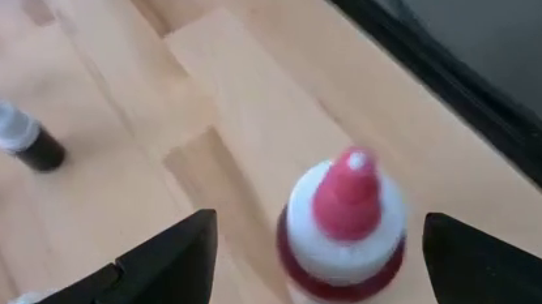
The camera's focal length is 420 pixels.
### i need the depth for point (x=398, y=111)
224 millimetres

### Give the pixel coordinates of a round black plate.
not in this picture

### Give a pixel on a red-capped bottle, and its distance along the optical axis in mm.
(x=342, y=239), 89 millimetres

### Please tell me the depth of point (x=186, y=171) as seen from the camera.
218 millimetres

